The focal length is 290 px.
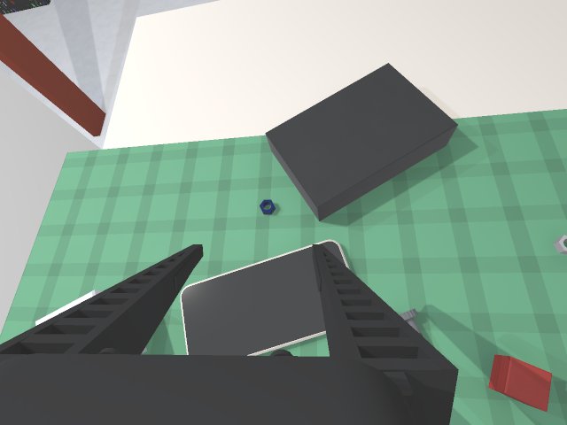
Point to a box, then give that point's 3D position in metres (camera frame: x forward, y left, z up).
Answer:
(359, 139), at (0.257, -0.067, 0.064)

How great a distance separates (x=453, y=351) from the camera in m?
0.212

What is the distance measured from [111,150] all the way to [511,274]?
0.418m

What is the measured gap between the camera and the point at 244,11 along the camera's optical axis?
40.5 cm

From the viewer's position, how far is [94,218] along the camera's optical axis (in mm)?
312

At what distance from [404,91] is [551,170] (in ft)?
0.466

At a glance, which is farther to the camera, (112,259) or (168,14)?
(168,14)

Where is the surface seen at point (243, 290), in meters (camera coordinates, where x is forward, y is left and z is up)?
(0.247, 0.034, -0.066)

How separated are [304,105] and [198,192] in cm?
15.0

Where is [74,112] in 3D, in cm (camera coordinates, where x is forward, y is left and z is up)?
(133.9, 95.9, 46.2)

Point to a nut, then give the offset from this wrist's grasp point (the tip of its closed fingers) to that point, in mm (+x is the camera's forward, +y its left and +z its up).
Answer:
[264,204], offset (118, 4, 28)

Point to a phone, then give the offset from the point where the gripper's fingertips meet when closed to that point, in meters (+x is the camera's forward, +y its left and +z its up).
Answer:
[256, 305], offset (0.078, 0.008, -0.056)

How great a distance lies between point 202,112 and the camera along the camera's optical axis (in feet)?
1.135

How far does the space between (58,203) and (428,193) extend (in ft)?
1.276

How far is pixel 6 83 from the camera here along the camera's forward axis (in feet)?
1.784

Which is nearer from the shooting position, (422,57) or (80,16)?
(422,57)

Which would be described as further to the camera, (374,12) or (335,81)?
(374,12)

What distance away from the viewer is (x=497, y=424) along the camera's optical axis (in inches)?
7.58

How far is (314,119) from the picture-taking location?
0.896 feet

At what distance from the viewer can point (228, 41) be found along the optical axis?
388 millimetres

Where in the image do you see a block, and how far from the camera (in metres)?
[521,382], 0.181 metres
